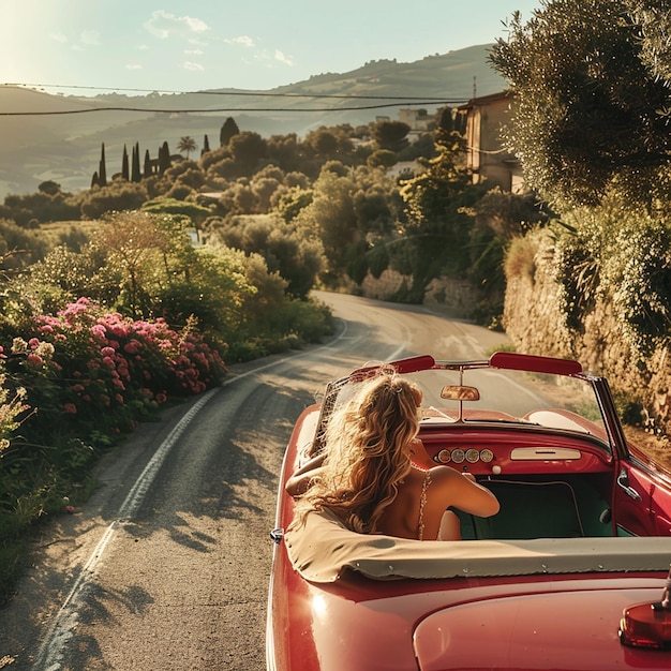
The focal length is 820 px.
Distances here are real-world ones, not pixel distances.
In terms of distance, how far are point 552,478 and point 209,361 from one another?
12.6 m

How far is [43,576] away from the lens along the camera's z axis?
21.4 ft

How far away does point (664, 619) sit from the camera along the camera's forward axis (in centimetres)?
221

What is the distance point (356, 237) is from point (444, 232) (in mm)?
14872

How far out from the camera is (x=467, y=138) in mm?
52781

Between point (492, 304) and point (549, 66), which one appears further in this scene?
point (492, 304)

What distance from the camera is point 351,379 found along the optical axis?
4555 millimetres

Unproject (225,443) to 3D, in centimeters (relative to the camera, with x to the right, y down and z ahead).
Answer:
(-146, 144, 1098)

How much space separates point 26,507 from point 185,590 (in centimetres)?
249

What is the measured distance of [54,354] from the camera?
1198 cm

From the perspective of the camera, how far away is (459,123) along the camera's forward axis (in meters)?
79.5

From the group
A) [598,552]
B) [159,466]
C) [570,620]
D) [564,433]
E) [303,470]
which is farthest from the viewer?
[159,466]

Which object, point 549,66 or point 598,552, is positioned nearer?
point 598,552

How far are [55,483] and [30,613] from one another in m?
3.10

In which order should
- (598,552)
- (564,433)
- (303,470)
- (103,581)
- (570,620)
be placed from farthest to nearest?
(103,581)
(564,433)
(303,470)
(598,552)
(570,620)

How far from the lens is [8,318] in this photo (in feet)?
37.2

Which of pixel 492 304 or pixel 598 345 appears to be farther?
pixel 492 304

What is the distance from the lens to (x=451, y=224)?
45562 mm

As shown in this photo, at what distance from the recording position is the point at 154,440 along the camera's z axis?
11484 mm

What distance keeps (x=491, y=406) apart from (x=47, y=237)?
196 ft

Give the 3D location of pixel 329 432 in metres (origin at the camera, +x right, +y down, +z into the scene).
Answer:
(-0.03, 0.42, 3.59)

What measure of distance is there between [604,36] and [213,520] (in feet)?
25.8

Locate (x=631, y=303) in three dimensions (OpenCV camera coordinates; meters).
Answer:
(4.40, -0.47, 12.23)
